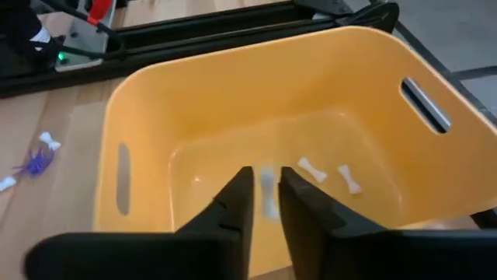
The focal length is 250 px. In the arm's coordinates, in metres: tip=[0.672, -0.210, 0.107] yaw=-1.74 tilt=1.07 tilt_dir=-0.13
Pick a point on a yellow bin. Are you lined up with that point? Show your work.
Yellow bin: at (195, 116)
Spot straight below the gripper: (268, 244)
Gap right in the picture ≈ -0.057 m
Gap up in the picture ≈ 0.095 m
Picture right, in the arm's axes = (cos(yaw), sin(yaw)) = (cos(-1.74), sin(-1.74)) = (-0.168, -0.986)
Picture up, in the arm's axes = (-sin(yaw), cos(yaw)) = (0.986, -0.168)
Move = gap right × picture right + gap up × picture up = -0.057 × (-0.168, -0.986) + 0.095 × (0.986, -0.168) = (0.103, 0.040) m
Target = tip + move = (0.672, -0.210) + (0.103, 0.040) = (0.775, -0.170) m
Length of the move = √(0.103² + 0.040²) = 0.110 m
Lined up (within 0.02 m)? 0.110 ≥ 0.02, so no
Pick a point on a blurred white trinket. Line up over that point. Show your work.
Blurred white trinket: at (267, 190)
Spot straight below the gripper: (268, 244)
Gap right in the picture ≈ 0.001 m
Gap up in the picture ≈ 0.039 m
Picture right, in the arm's axes = (cos(yaw), sin(yaw)) = (cos(-1.74), sin(-1.74)) = (-0.168, -0.986)
Picture up, in the arm's axes = (-sin(yaw), cos(yaw)) = (0.986, -0.168)
Move = gap right × picture right + gap up × picture up = 0.001 × (-0.168, -0.986) + 0.039 × (0.986, -0.168) = (0.038, -0.008) m
Target = tip + move = (0.672, -0.210) + (0.038, -0.008) = (0.710, -0.218) m
Length of the move = √(0.038² + (-0.008)²) = 0.039 m
Lined up before moving (within 0.02 m)? 0.039 ≥ 0.02, so no
